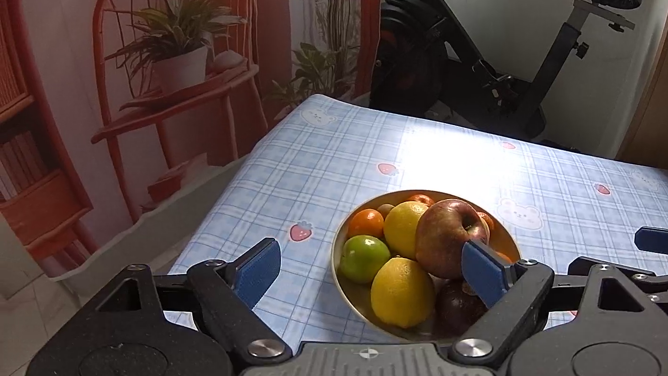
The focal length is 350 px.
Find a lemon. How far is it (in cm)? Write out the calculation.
Pixel: (402, 292)
Endpoints: (370, 286), (435, 299)
Apparent size = √((435 − 370)² + (299 − 286)²) = 66 px
Actual size ≈ 5.4 cm
Distance from the camera = focal length × actual size ÷ apparent size = 350 × 5.4 ÷ 66 = 28.6 cm
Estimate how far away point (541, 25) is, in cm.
117.5
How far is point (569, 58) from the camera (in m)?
1.168
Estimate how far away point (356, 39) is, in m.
1.110
